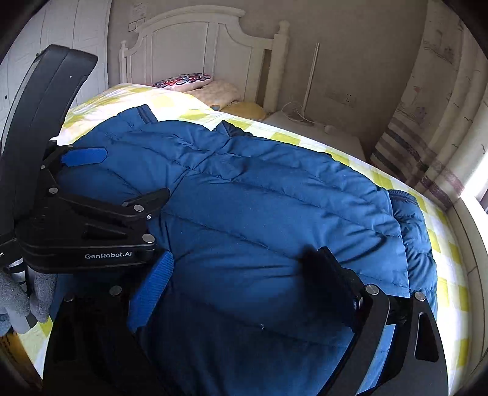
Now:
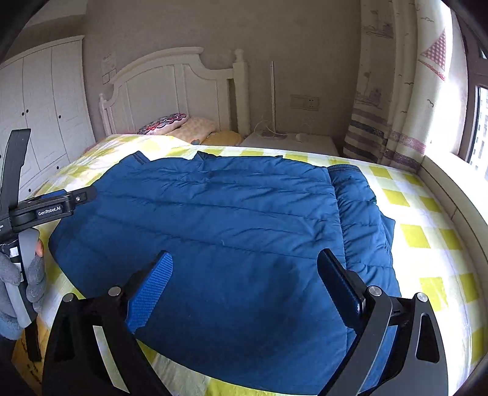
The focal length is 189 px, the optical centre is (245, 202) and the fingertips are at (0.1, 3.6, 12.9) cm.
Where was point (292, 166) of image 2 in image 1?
[355, 180]
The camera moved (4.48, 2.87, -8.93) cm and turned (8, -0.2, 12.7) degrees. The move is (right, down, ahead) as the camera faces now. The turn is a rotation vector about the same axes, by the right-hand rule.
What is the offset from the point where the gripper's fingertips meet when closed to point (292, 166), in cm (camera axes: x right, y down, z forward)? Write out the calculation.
Same point in image 1: (355, 180)
Lens distortion: too large to triangulate
Depth ≈ 27.2 cm
Right of the camera ≈ 7.0 cm
Down from the camera ≈ -5.4 cm
Offset = (right, down, depth) - fingertips = (7.0, -5.4, 27.2) - (0.1, 3.6, 12.9) = (6.9, -9.0, 14.3) cm
If I closed now, would that point be between the fingertips? no
